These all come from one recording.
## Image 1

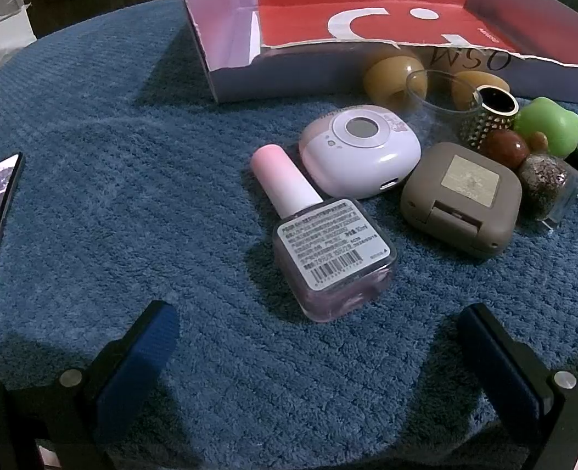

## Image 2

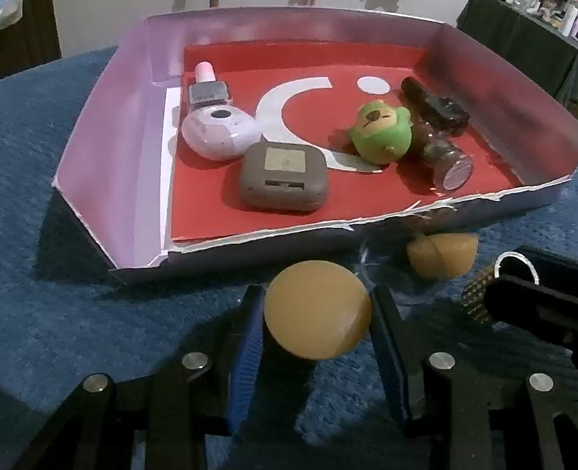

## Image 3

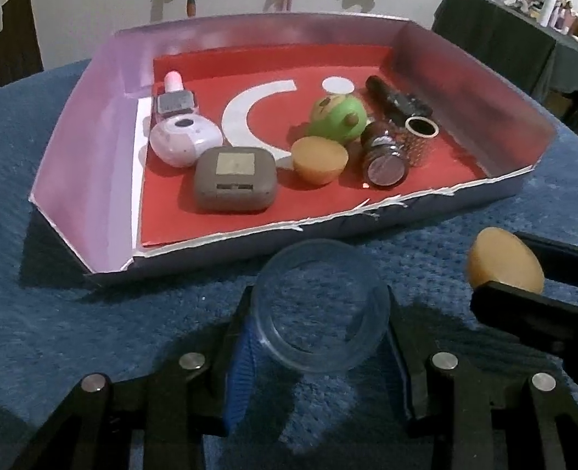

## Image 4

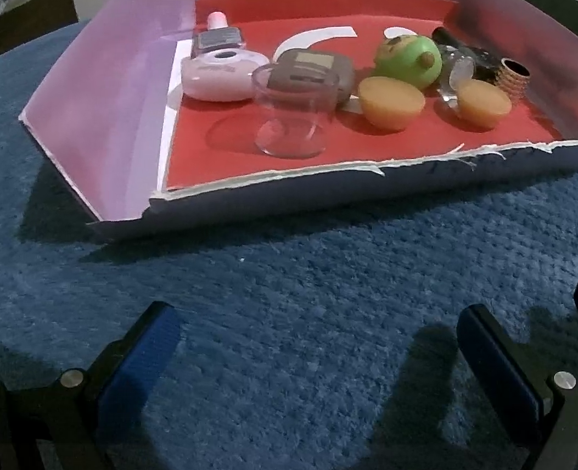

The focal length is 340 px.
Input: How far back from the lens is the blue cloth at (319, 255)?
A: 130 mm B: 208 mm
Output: A: 130 mm
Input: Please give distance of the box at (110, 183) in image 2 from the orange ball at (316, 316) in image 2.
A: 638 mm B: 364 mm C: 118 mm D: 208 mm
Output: C: 118 mm
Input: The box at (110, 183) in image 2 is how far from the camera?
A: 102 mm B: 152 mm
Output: B: 152 mm
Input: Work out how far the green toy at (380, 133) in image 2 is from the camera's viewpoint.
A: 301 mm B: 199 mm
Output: B: 199 mm
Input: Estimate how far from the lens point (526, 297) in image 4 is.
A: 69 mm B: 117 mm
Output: B: 117 mm
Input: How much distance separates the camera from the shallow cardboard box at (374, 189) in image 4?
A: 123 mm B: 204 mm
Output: A: 123 mm
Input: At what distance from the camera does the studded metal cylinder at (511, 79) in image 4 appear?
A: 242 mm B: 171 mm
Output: B: 171 mm
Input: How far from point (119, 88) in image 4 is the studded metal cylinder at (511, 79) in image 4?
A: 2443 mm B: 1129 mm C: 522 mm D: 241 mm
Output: D: 241 mm
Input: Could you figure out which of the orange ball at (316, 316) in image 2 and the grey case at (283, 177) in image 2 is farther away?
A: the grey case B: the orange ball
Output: A: the grey case
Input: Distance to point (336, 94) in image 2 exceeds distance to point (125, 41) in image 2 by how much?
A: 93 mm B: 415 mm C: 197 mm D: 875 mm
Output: A: 93 mm
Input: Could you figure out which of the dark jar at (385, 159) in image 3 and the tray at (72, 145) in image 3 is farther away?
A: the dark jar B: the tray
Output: A: the dark jar
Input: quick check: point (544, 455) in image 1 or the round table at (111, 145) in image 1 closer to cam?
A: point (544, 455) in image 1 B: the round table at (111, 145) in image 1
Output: A: point (544, 455) in image 1
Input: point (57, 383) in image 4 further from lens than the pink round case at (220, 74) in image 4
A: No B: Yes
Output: A: No
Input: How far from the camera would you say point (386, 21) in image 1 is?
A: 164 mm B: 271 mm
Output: B: 271 mm
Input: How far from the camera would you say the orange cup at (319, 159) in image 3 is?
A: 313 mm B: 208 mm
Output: B: 208 mm
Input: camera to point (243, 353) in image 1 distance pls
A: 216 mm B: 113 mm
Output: B: 113 mm
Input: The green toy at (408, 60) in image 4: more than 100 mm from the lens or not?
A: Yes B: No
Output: A: Yes
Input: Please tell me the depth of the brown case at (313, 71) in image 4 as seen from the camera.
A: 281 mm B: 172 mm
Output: B: 172 mm
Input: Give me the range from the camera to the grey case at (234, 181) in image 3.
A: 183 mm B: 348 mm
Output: A: 183 mm
